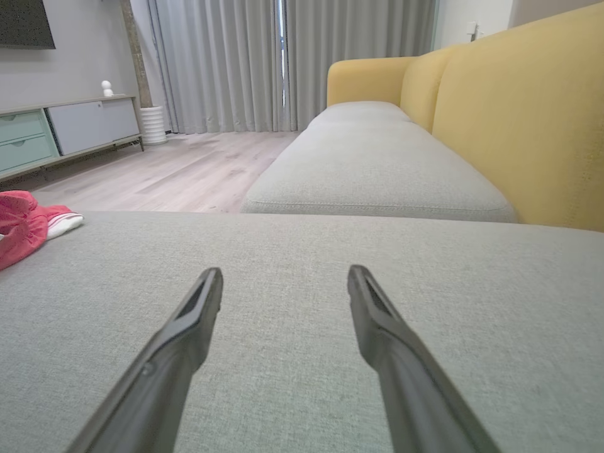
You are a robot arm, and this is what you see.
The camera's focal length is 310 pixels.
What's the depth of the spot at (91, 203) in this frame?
The depth is 1652 millimeters.

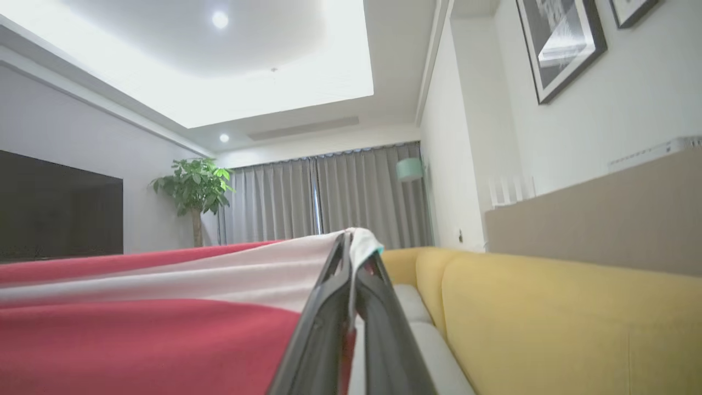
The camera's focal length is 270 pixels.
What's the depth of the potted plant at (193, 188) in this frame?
The depth is 2981 millimeters.

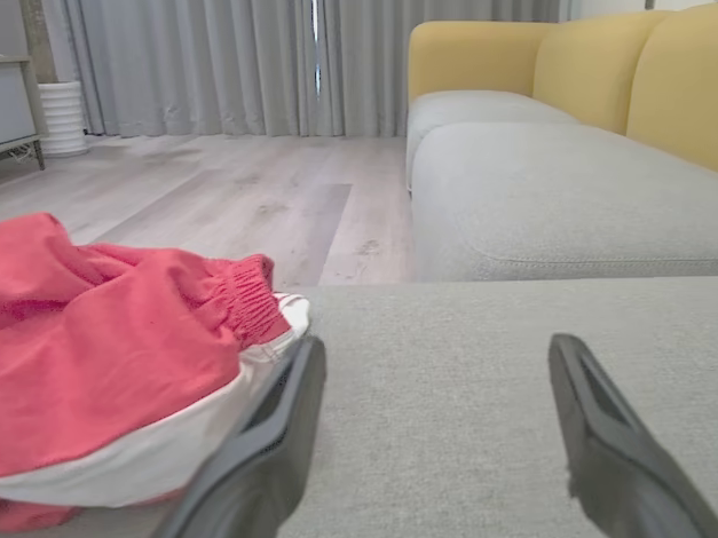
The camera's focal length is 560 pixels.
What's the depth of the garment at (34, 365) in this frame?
The depth is 227 millimeters.

